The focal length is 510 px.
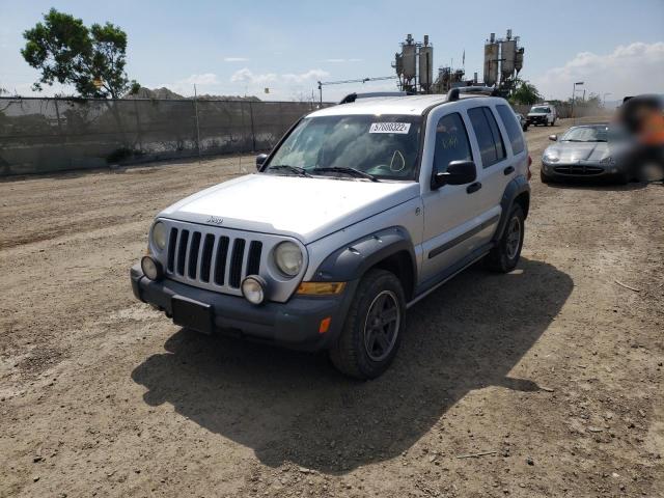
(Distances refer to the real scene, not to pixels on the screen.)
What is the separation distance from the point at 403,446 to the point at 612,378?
1.77 meters

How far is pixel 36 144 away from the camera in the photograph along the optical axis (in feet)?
52.8

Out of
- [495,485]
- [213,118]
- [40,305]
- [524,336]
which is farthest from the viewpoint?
[213,118]

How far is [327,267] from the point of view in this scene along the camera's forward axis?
3117 millimetres

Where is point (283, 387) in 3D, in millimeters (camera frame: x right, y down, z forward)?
(-337, 968, 3543)

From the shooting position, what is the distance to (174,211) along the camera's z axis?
3727 mm

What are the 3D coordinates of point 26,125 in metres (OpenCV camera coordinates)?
(-9.53, -3.87, 15.80)

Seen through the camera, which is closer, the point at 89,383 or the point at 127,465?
the point at 127,465

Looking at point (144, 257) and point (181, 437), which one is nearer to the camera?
point (181, 437)

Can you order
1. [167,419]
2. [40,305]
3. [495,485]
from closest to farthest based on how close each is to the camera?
[495,485] < [167,419] < [40,305]

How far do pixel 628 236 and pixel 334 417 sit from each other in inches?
245

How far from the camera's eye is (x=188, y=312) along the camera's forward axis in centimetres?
338

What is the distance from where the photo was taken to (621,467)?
2754mm

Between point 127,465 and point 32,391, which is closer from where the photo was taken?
point 127,465

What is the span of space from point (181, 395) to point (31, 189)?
1207 centimetres

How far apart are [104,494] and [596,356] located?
3.53m

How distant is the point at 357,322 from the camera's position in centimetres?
330

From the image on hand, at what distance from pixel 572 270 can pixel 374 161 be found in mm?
3259

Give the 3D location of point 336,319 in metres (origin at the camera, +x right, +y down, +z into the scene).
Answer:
(0.03, 0.43, 3.13)

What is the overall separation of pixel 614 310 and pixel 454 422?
2.60 metres

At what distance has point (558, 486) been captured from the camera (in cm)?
262

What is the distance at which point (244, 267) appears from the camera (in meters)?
3.21

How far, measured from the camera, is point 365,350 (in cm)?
343
